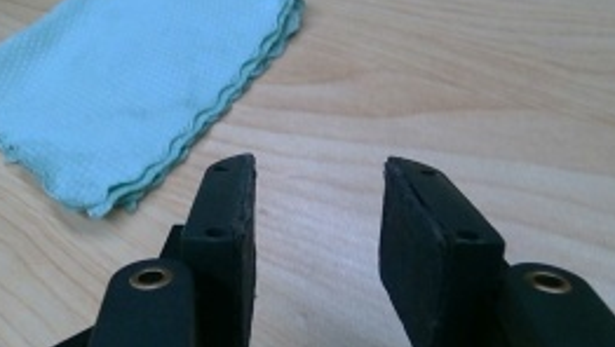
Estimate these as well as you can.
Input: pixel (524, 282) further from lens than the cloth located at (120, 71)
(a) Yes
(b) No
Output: (b)
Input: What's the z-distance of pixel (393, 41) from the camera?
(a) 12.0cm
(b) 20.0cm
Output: (b)
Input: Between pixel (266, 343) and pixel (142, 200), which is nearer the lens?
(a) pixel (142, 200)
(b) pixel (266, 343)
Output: (b)
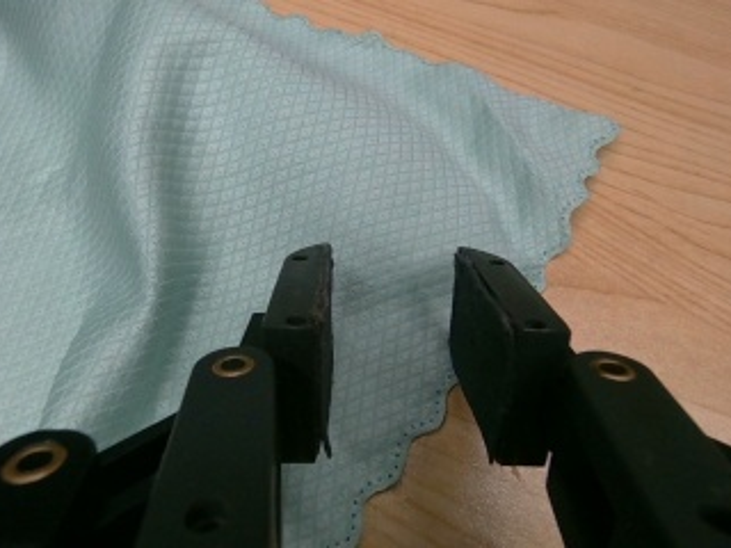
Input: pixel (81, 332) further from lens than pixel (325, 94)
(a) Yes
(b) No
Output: (b)
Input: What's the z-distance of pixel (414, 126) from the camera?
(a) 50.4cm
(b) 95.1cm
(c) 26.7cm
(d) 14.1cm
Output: (d)
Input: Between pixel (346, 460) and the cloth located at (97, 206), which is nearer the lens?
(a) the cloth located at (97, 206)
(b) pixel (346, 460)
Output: (b)
